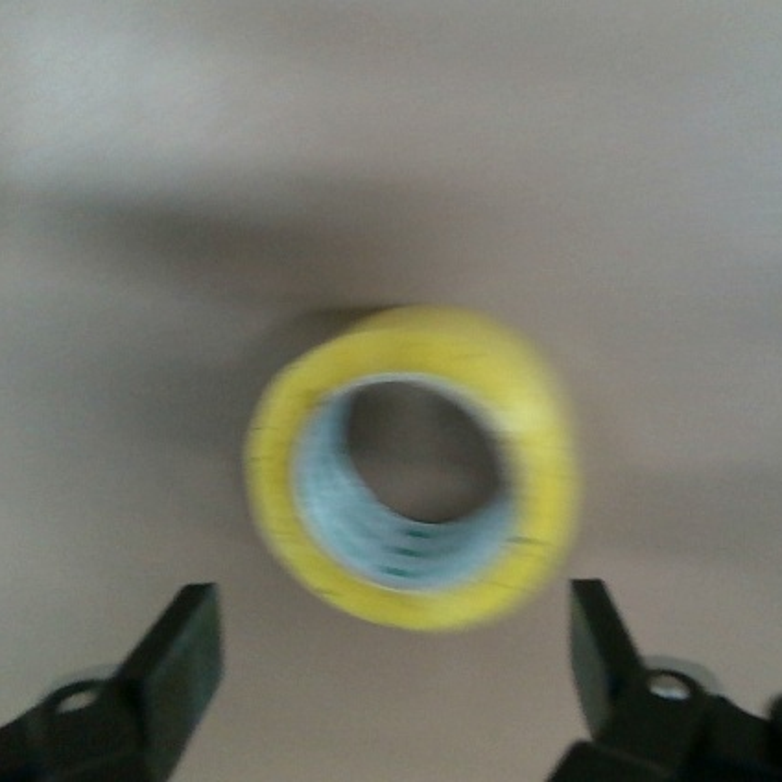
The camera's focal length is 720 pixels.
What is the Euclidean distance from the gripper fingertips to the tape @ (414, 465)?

Roughly 12.5 cm.

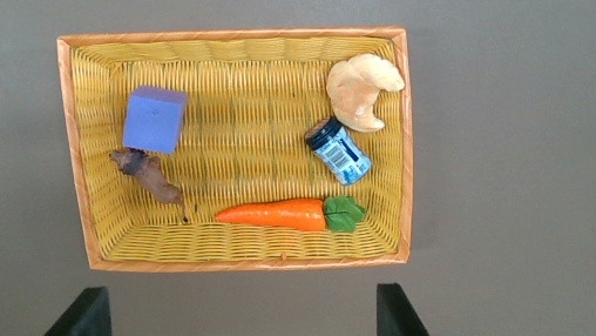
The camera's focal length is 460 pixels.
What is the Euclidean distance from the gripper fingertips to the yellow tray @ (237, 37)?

Roughly 37.7 cm.

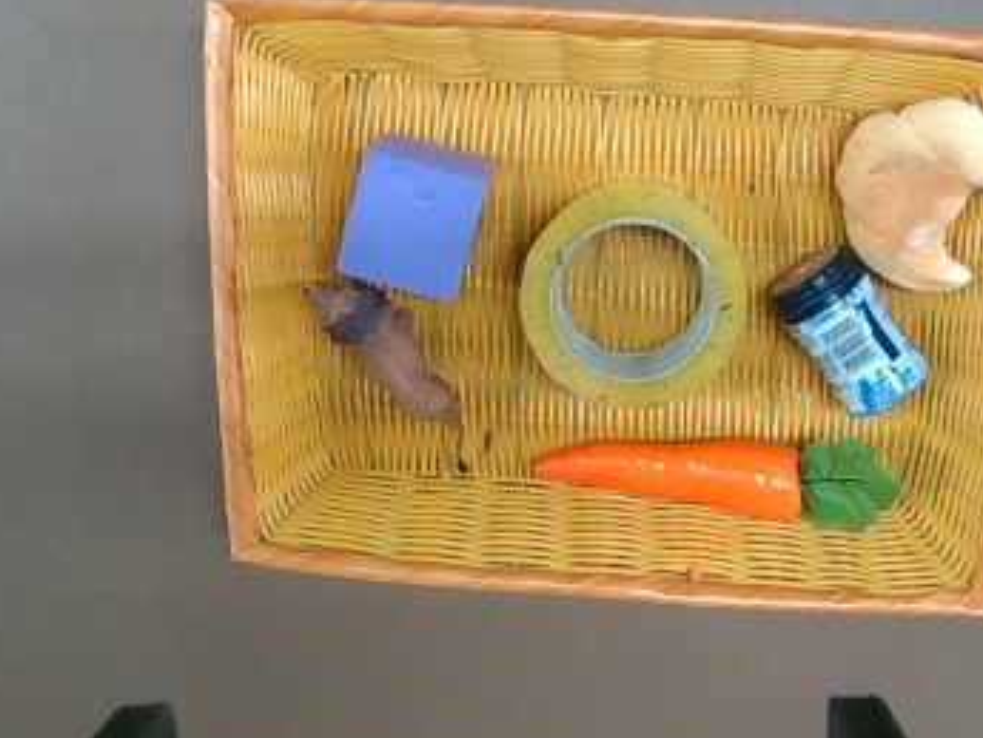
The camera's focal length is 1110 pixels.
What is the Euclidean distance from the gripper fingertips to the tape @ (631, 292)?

Roughly 43.5 cm.

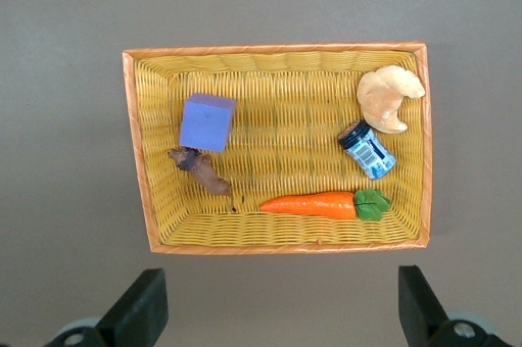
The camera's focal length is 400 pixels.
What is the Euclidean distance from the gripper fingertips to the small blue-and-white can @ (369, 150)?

Roughly 39.3 cm.

